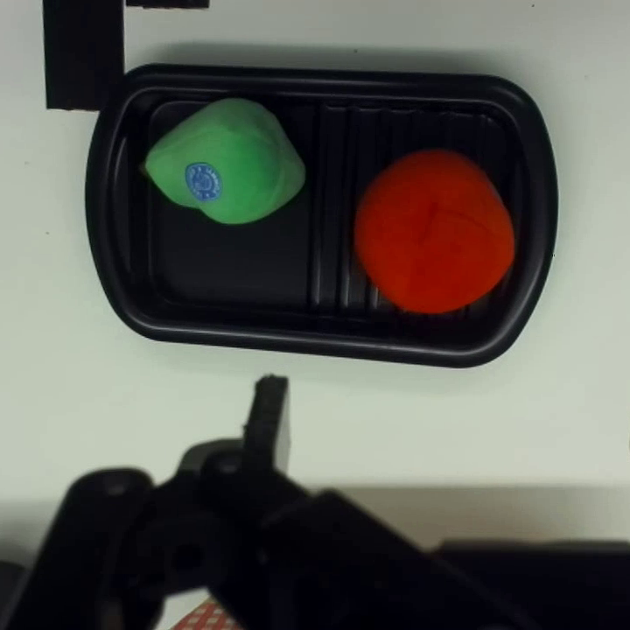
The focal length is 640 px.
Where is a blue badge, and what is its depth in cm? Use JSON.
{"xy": [202, 178], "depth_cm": 31.6}
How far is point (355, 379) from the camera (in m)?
0.390
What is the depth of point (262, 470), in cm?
11.5
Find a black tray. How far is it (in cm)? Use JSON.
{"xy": [256, 285], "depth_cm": 38.5}
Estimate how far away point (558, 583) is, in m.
0.089
